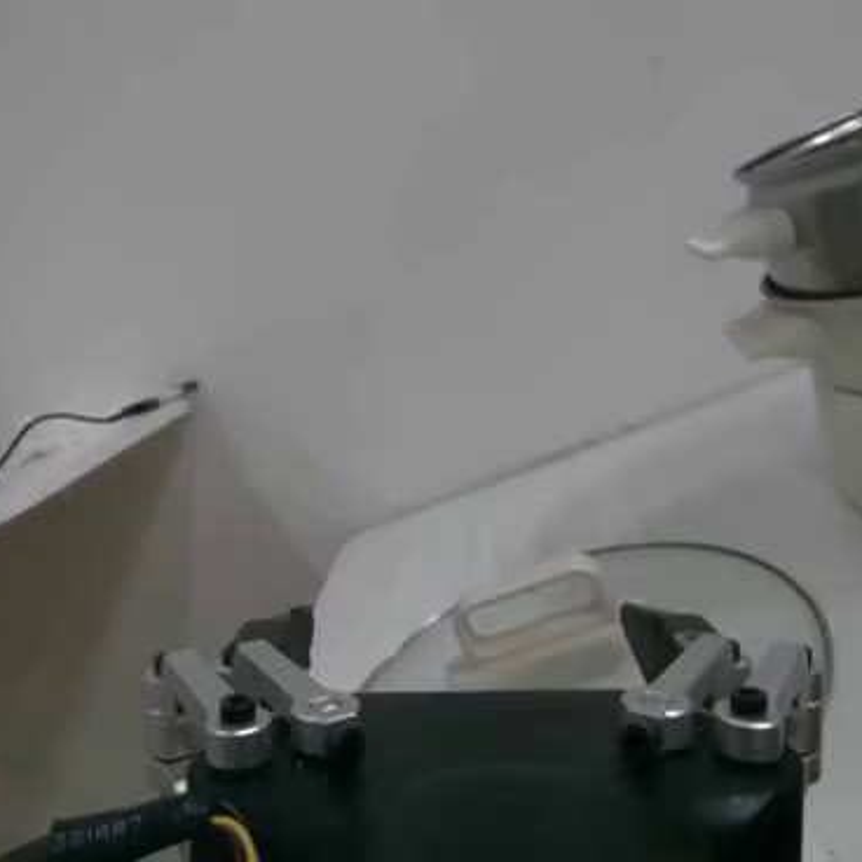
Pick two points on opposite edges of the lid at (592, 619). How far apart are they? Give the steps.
Physical span ≈ 25.8 cm
Edge pixels: (411, 639), (807, 597)
Span in the image = √((807 - 411)² + (639 - 597)²) = 398 px
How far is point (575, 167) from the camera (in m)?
0.73
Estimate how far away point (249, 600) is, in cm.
87.9
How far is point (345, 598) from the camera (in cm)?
67.3
